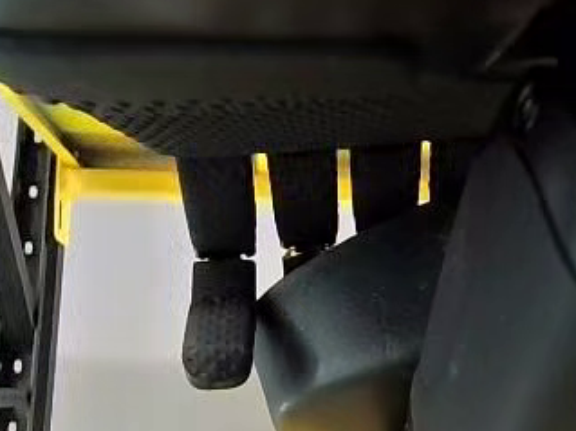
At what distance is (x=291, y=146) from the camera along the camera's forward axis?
3.47 inches

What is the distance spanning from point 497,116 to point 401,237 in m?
0.047

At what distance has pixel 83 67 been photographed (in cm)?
6.1

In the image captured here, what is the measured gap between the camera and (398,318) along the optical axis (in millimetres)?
103

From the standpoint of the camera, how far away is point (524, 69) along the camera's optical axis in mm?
61

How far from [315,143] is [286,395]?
0.053m

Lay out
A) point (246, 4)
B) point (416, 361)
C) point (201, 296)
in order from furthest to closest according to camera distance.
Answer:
point (201, 296) → point (416, 361) → point (246, 4)

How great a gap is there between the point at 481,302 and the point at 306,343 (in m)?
0.047

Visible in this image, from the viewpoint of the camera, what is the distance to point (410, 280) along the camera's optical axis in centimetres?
10.7

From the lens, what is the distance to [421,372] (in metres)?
0.088

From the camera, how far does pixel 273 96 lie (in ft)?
0.215

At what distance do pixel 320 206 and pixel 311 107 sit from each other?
6.8cm

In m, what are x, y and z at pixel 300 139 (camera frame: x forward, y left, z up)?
(0.085, -0.002, 0.012)

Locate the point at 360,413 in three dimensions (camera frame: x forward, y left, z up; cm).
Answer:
(10.4, -1.4, -3.9)

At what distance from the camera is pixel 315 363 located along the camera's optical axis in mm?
106

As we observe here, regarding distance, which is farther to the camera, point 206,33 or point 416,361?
point 416,361

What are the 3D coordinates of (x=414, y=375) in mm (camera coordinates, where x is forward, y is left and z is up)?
(94, -22, -29)

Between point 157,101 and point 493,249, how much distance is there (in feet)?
0.151

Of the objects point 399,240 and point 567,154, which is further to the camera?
point 399,240

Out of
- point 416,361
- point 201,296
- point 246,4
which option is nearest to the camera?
point 246,4

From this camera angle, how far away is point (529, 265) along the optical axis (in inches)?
2.50

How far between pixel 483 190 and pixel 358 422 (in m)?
0.057

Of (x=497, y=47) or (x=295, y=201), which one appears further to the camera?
(x=295, y=201)
